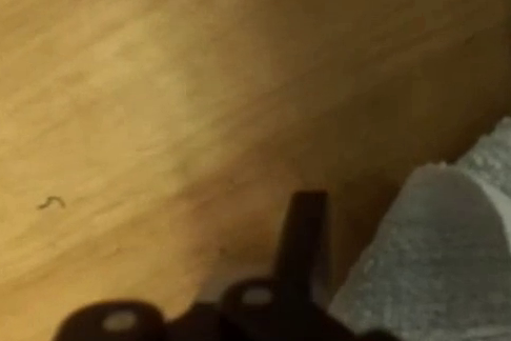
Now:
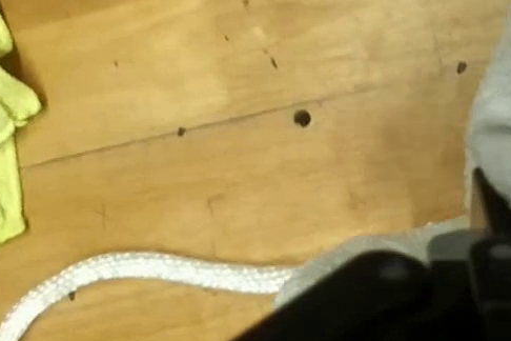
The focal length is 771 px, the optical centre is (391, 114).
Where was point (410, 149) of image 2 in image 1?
out of view
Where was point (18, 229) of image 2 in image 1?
out of view
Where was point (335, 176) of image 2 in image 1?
out of view
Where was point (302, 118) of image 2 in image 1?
out of view
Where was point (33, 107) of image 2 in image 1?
out of view
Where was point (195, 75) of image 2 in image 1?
out of view
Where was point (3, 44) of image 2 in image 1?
out of view
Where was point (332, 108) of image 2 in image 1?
out of view
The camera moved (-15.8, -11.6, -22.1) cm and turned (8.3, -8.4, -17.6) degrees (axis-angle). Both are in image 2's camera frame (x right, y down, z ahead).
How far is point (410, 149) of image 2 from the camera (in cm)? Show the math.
Match in image 1: out of view, so can't triangulate
Estimated depth ≈ 41.2 cm
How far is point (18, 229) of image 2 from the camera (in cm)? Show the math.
Match in image 1: out of view, so can't triangulate
Estimated depth ≈ 44.5 cm
